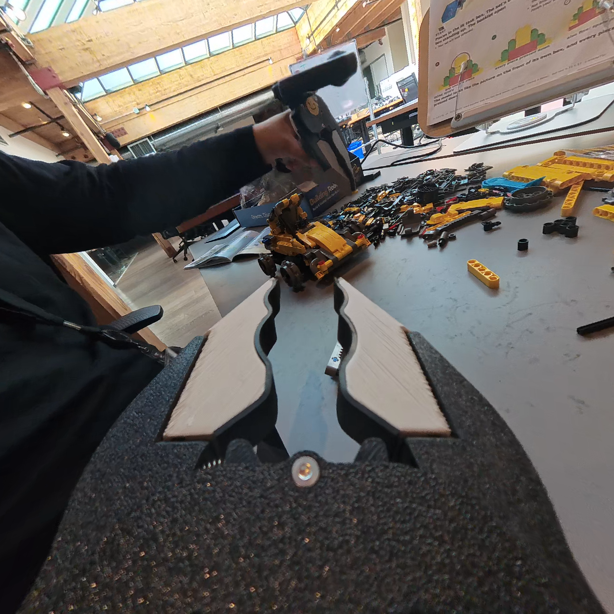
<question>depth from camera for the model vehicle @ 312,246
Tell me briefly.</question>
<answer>The depth is 32.5 centimetres.</answer>
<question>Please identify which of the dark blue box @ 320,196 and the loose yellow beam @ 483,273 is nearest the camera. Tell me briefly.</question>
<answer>The loose yellow beam is nearer.</answer>
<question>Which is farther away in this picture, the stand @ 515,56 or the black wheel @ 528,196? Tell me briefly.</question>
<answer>I'd go with the stand.</answer>
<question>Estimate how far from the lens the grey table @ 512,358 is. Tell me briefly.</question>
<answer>Somewhere near 15.6 centimetres.</answer>
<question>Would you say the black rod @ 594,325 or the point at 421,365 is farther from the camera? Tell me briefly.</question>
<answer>The farther one is the black rod @ 594,325.</answer>
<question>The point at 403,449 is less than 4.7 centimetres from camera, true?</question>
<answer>no</answer>
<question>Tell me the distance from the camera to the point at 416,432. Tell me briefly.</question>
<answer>Around 6.3 centimetres.</answer>
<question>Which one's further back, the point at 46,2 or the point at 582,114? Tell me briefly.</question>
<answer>I think the point at 46,2.</answer>
